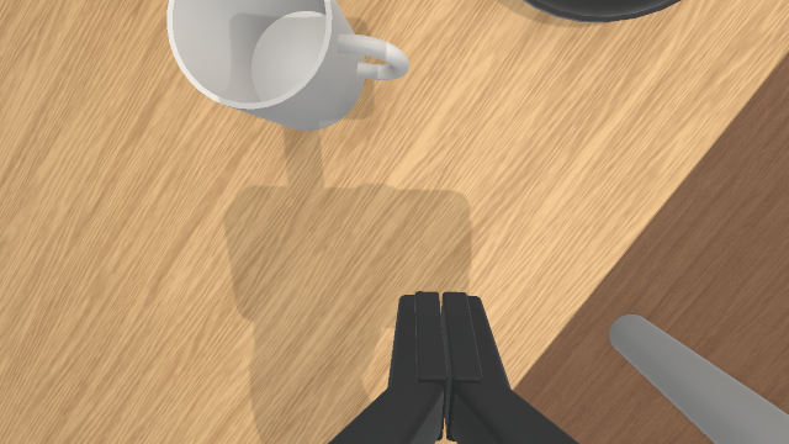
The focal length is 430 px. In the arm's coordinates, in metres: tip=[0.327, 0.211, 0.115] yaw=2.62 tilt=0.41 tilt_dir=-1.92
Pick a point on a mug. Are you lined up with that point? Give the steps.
Mug: pixel (277, 57)
Spot straight below the gripper: (438, 231)
Gap right in the image ≈ -0.121 m
Gap up in the image ≈ 0.128 m
Image right, in the arm's axes = (cos(yaw), sin(yaw)) = (cos(2.62), sin(2.62)) = (-0.867, 0.498)
Image up, in the arm's axes = (-sin(yaw), cos(yaw)) = (-0.498, -0.867)
Move = gap right × image right + gap up × image up = -0.121 × (-0.867, 0.498) + 0.128 × (-0.498, -0.867) = (0.041, -0.171) m
Goal = tip + move = (0.327, 0.211) + (0.041, -0.171) = (0.368, 0.040) m
Distance to move = √(0.041² + (-0.171)²) = 0.176 m
Lined up (within 0.02 m)? 0.176 ≥ 0.02, so no
